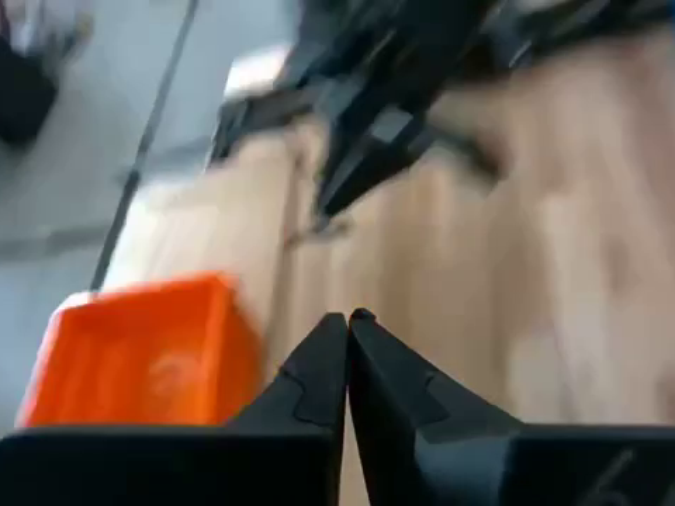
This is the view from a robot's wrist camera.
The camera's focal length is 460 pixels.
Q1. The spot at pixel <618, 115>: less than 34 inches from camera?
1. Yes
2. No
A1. 1.

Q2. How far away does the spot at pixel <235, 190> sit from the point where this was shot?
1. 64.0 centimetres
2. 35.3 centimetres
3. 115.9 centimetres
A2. 1.

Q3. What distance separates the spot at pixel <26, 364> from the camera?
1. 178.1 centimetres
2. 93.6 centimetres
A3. 1.

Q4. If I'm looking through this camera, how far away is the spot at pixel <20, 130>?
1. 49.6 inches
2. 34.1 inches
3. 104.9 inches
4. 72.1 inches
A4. 3.

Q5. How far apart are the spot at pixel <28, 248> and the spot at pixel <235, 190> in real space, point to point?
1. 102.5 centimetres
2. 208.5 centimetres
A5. 2.

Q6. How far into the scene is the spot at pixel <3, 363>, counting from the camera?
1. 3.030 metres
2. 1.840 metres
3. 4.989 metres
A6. 2.

